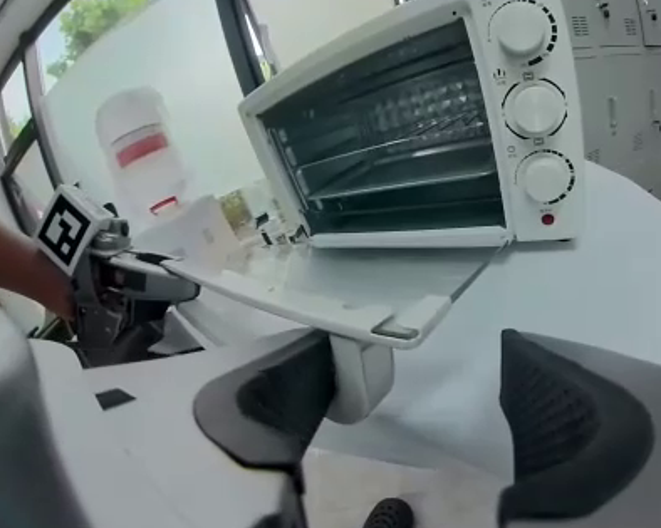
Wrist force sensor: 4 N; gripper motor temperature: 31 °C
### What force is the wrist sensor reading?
The wrist force sensor reads 4 N.

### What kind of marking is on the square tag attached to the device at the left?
It has a blocky black-and-white pattern, like a fiducial marker.

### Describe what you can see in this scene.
A white toaster oven with its glass door folded down sits on a white table. Dark gripper fingers are in the foreground, and another gripper device with a black-and-white marker is on the left beside someone's arm. Large windows and pale metal lockers are in the background.

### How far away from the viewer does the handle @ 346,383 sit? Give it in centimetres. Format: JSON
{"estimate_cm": 9.8}

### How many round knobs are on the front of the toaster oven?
There are three round knobs.

